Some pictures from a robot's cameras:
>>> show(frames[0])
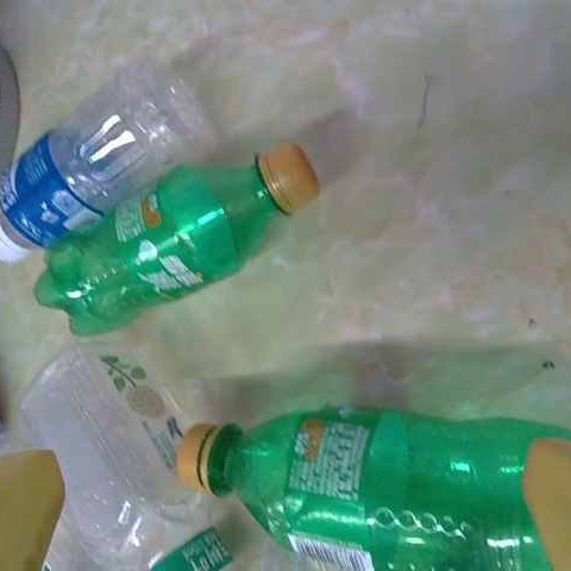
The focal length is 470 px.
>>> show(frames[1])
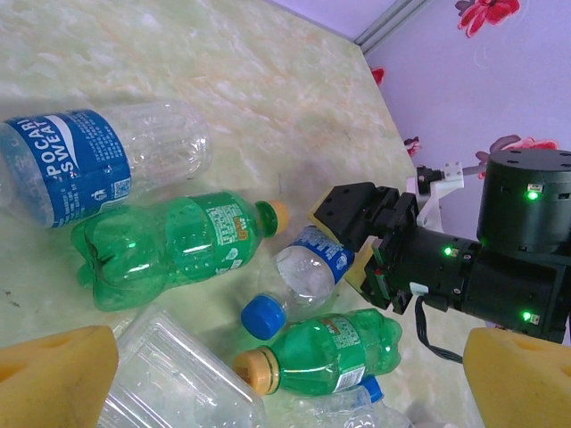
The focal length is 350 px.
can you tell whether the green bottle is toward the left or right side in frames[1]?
left
